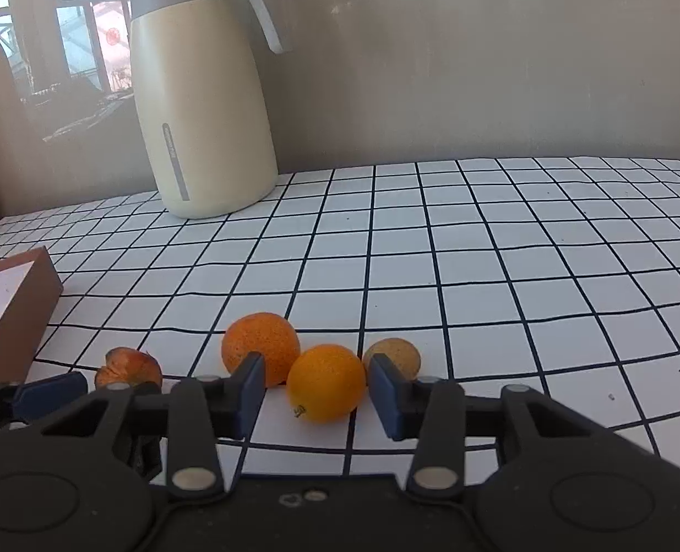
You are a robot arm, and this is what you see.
### what's the gap in depth from point (x=521, y=395) to the tabletop seen at (x=520, y=277)
16.9 centimeters.

### What is the Euclidean distance between the tabletop seen at (x=520, y=277) and the smooth orange seen at (x=325, y=382)?
15.8 centimeters.

### Is the smooth orange seen at (x=325, y=382) out past 10 centimeters from the camera?
Yes.

